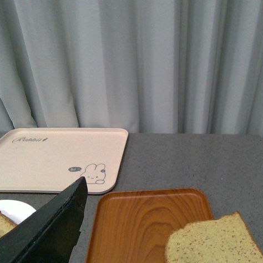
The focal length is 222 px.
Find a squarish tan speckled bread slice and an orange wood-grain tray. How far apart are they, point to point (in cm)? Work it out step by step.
Squarish tan speckled bread slice: pixel (214, 241), depth ≈ 34.6 cm
Orange wood-grain tray: pixel (138, 224), depth ≈ 40.2 cm
Difference in the image plane ≈ 12.4 cm
Depth difference = 40.2 - 34.6 = 5.6 cm
Distance = √(difference in the image plane² + depth difference²) = √(12.4² + 5.6²) = 13.6 cm
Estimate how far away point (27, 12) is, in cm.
50.6
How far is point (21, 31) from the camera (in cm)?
52.9
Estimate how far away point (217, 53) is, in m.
0.593
